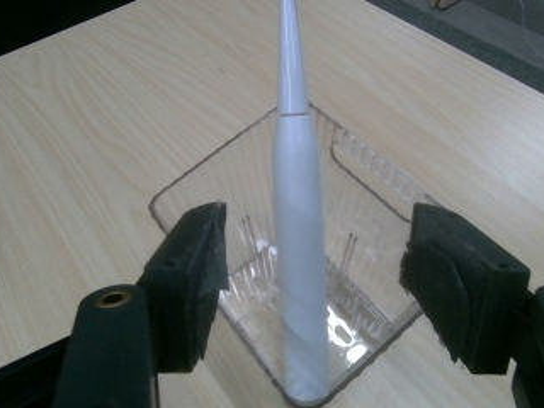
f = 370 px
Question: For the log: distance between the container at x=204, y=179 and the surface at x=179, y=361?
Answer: 11.5cm

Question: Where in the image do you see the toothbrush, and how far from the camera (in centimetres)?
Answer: x=298, y=221, 17.3cm

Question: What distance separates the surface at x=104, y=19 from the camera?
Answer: 44.2cm

